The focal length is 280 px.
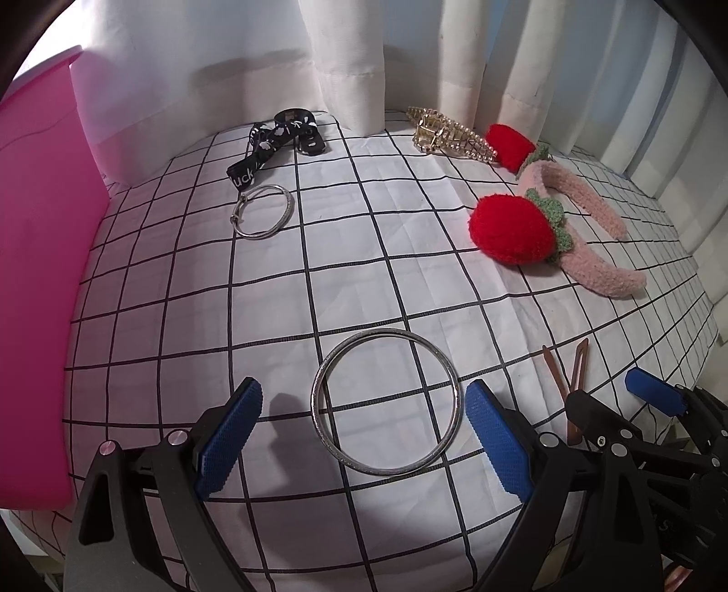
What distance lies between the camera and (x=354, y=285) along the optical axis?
0.502 ft

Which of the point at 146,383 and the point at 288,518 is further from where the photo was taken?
the point at 146,383

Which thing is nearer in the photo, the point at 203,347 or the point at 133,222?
the point at 203,347

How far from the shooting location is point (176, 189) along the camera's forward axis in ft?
0.635

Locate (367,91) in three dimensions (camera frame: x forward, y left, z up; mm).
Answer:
(196, -3, 192)

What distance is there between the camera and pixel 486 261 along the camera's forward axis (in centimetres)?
16.7

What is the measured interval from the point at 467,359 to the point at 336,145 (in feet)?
0.698

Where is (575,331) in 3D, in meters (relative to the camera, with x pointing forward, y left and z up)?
(0.148, -0.144, -0.018)

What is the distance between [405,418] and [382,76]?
0.269m

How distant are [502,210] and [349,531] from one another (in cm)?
18.9

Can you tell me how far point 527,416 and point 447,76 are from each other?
0.956 feet

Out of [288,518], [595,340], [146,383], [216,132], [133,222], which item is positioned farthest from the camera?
[216,132]

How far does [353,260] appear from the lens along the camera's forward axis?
161 millimetres

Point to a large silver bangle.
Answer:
(385,400)

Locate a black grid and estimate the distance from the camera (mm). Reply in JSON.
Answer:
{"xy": [365, 255], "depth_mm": 163}

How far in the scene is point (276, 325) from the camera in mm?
139

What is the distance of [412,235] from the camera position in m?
0.173

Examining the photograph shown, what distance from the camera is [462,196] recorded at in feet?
0.644

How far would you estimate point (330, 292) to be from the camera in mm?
150
